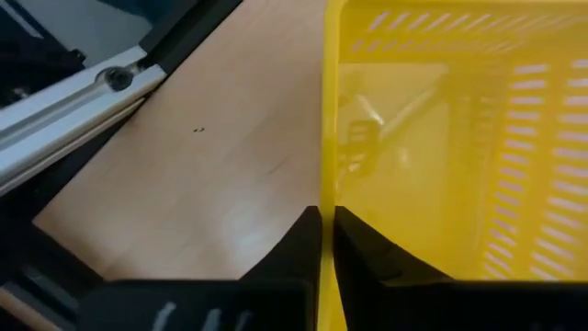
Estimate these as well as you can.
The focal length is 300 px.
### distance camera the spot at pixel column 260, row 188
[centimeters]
About 15.9 cm from the camera.

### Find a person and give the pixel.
The camera can't see the person from here.

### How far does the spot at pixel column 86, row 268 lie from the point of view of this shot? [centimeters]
That's 16.3 cm.

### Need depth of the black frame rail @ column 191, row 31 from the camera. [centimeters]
Maybe 13.9 cm.

